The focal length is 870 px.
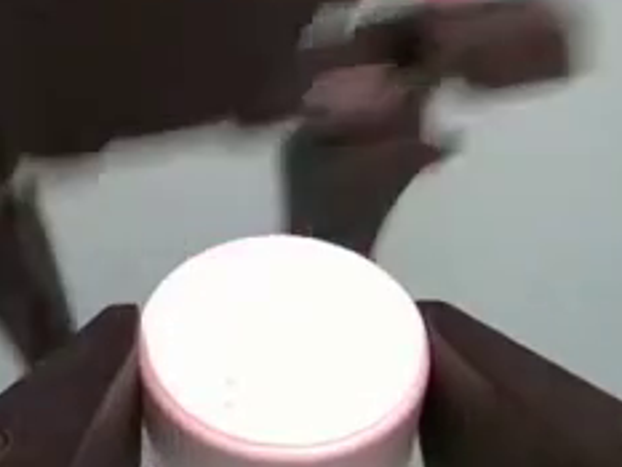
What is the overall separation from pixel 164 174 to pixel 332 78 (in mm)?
156

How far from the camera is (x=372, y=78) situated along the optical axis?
18.9 cm

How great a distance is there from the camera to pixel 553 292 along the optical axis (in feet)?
1.026

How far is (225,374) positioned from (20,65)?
0.075 metres

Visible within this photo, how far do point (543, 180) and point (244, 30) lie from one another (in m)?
0.248

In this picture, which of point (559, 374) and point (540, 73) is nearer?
point (559, 374)

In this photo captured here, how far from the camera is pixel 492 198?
1.133 ft

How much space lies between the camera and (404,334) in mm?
98

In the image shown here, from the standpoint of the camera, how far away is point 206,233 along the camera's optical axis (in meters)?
0.313

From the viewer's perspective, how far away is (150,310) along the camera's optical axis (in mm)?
97

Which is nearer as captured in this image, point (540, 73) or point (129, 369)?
point (129, 369)

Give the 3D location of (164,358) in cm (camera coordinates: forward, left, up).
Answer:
(9.2, 1.6, -1.3)

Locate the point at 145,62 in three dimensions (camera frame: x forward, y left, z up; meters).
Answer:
(0.134, 0.027, 0.027)

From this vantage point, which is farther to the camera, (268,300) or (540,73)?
(540,73)

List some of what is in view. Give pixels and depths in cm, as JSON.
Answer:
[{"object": "white-capped medicine bottle", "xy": [284, 358], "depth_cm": 9.4}]

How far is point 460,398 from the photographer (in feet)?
0.296

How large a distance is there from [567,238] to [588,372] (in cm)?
6.1

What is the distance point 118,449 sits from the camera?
0.272ft
